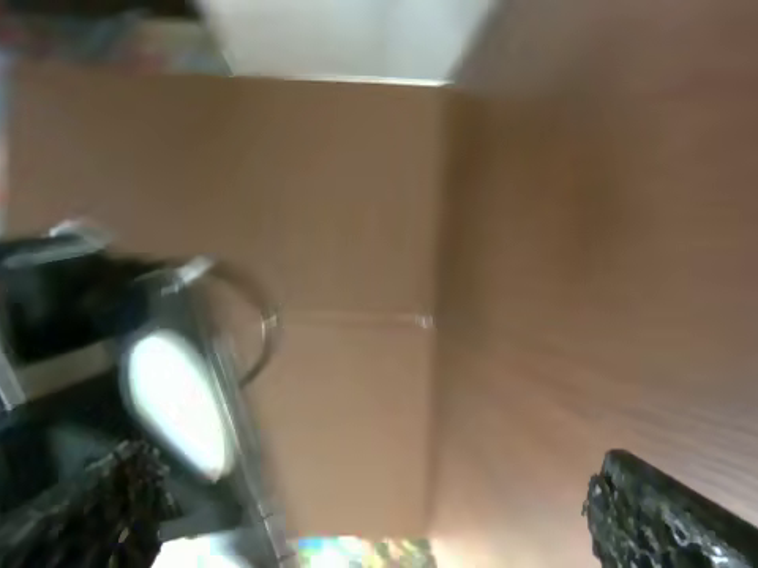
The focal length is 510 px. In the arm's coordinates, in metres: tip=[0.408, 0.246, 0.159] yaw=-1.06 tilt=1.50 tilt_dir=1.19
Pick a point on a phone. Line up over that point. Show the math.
Phone: pixel (182, 403)
Where the gripper would land: right of the image
Offset right in the image: about -0.076 m
Offset up in the image: about 0.028 m
Image right, in the arm's axes = (cos(yaw), sin(yaw)) = (cos(-1.06), sin(-1.06)) = (0.489, -0.872)
Image up, in the arm's axes = (-sin(yaw), cos(yaw)) = (0.872, 0.489)
Move = offset right * image right + offset up * image up = -0.076 * (0.489, -0.872) + 0.028 * (0.872, 0.489) = (-0.013, 0.080) m
Goal = tip + move = (0.408, 0.246) + (-0.013, 0.080) = (0.395, 0.326) m
Distance to move = sqrt((-0.013)^2 + 0.080^2) = 0.081 m
Lined up before the move (within 0.02 m)? 0.081 >= 0.02, so no
